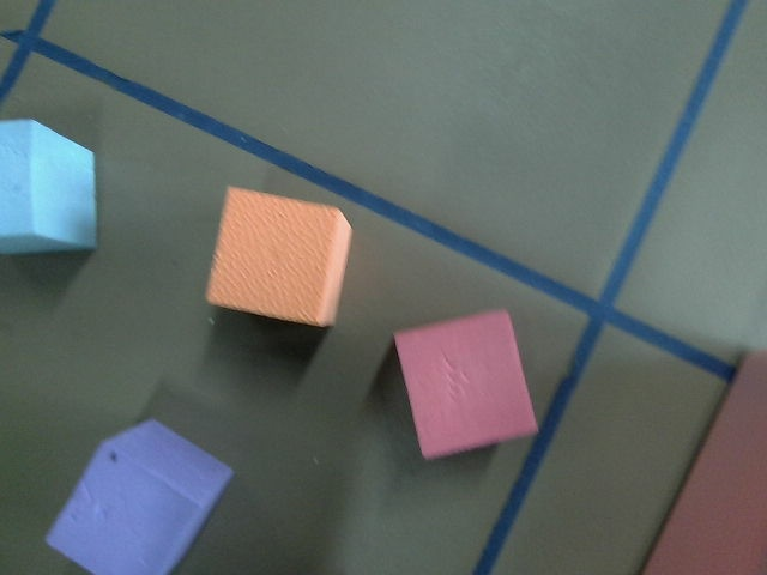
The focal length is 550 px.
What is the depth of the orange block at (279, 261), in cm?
28.4
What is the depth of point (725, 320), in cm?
33.9
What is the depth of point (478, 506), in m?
0.337
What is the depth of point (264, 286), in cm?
28.6
